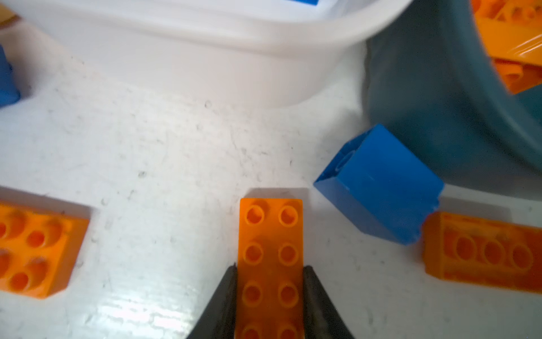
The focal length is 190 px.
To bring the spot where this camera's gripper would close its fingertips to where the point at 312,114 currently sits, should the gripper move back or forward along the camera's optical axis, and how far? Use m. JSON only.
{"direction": "forward", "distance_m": 0.020}

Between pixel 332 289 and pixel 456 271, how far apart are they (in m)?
0.063

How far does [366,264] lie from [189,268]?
94 millimetres

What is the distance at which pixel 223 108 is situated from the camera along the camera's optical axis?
11.1cm

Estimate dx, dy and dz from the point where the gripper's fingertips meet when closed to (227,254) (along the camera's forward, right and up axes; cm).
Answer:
(0.5, -2.1, 0.8)

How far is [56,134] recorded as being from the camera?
10.1 cm

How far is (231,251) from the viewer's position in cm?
10.0

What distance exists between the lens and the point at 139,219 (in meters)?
0.098

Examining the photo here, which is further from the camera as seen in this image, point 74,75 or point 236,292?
point 74,75

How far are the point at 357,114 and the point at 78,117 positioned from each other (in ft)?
0.521

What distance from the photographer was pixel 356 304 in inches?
3.97

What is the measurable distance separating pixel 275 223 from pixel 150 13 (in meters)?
0.081

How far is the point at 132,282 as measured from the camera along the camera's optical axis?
9.3cm

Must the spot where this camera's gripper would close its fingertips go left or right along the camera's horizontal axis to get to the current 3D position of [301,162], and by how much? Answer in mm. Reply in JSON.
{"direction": "right", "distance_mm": 19}

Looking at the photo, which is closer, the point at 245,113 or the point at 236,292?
the point at 236,292

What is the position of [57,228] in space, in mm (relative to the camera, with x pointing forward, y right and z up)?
(86, -96, -26)

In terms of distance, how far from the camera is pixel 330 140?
0.113 metres

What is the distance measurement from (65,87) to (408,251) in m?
0.210

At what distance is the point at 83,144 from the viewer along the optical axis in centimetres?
10.1

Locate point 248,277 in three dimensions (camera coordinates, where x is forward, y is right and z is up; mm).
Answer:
(86, -10, -47)

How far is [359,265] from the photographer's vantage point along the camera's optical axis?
10.4cm

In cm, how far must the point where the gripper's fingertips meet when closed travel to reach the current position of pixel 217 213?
3.9

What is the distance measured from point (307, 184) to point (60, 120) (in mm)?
138

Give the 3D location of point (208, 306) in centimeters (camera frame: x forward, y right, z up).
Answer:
(6.9, -2.2, -4.8)
